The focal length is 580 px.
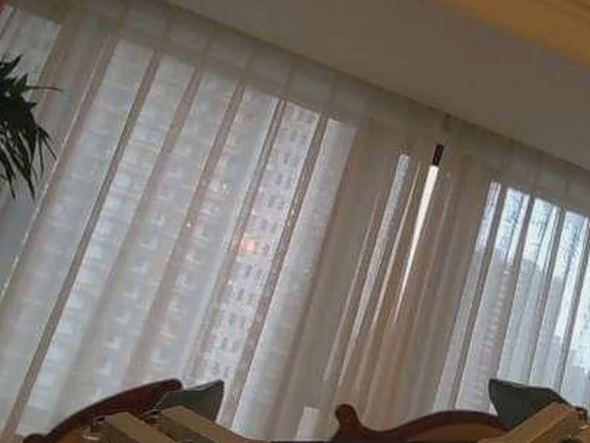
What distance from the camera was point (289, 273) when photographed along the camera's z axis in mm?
2458

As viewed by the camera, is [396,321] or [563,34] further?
[396,321]

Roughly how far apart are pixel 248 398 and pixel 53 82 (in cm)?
153.8

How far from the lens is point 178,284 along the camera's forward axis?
2.38 meters

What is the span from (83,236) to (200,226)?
0.46 meters

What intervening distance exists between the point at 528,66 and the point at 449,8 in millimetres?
368

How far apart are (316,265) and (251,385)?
1.882 feet

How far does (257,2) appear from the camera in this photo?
7.123 ft

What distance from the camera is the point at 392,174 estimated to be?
263.1cm

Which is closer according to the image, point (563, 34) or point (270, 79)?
point (563, 34)

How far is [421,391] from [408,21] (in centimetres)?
151.8

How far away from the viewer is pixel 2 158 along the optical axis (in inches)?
74.77

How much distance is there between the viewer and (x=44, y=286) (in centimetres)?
229.9

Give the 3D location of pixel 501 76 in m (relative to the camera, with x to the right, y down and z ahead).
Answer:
(0.747, -0.522, 2.058)

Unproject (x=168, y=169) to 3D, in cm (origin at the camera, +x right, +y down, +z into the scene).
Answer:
(-52.9, -21.5, 246.4)

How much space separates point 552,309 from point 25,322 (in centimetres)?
230.1

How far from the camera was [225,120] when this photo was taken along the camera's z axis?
2.54m

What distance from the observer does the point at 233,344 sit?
7.749 feet

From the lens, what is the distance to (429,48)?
6.753 feet

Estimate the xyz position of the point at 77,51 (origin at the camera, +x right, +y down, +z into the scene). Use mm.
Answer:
(-909, -711, 2510)
